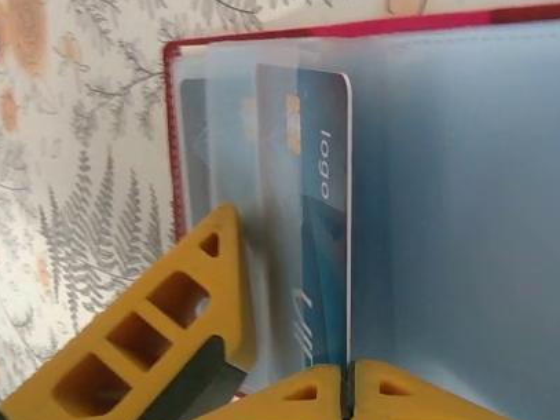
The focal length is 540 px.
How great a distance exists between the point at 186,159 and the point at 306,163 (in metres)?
0.061

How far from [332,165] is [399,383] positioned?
0.132 feet

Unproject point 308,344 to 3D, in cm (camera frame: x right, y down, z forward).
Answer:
(0.6, 2.7, 11.0)

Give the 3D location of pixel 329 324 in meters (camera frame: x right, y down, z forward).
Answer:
(0.010, 0.022, 0.104)

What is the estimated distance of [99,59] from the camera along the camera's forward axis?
0.661 feet

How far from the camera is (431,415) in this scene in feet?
0.233

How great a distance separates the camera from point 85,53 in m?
0.209

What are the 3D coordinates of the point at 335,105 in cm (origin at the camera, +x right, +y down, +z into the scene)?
(1.0, -1.9, 9.8)

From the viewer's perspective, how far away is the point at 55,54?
0.750 ft

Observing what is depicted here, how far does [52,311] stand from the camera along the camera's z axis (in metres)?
0.290

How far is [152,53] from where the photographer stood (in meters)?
0.174

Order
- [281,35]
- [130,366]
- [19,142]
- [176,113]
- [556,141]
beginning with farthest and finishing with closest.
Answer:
1. [19,142]
2. [176,113]
3. [281,35]
4. [130,366]
5. [556,141]

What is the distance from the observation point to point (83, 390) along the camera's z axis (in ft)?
0.356

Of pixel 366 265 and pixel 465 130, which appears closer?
pixel 465 130

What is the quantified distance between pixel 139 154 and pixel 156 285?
8.6 cm

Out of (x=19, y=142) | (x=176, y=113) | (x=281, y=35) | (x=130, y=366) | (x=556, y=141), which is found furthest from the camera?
(x=19, y=142)

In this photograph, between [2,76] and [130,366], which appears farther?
[2,76]

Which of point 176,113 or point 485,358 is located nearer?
point 485,358

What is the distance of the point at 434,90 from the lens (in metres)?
0.099

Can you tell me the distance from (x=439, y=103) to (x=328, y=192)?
0.087 feet

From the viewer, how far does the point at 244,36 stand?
0.459 ft

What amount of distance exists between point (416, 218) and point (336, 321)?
26 mm

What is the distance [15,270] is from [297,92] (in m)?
0.266
